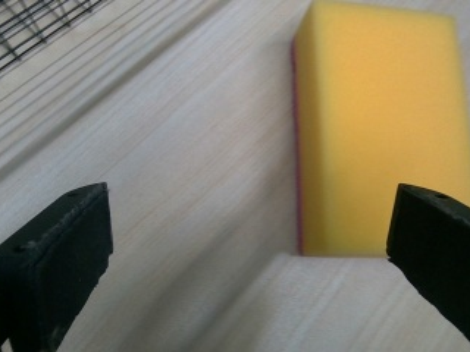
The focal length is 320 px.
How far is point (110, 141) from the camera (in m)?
0.141
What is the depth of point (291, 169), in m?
0.152
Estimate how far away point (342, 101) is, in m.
0.128
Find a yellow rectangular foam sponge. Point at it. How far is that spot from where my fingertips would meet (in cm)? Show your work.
Where the fingertips would meet: pixel (249, 197), depth ≈ 11.4 cm
Yellow rectangular foam sponge: pixel (385, 137), depth ≈ 12.8 cm
Ahead = object depth - fingertip depth = 12.8 - 11.4 = 1.4 cm
Right of the fingertips ≈ 5.6 cm
Down from the fingertips ≈ -2.3 cm
Distance = √(ahead² + right² + down²) = √(1.4² + 5.6² + (-2.3)²) = 6.2 cm
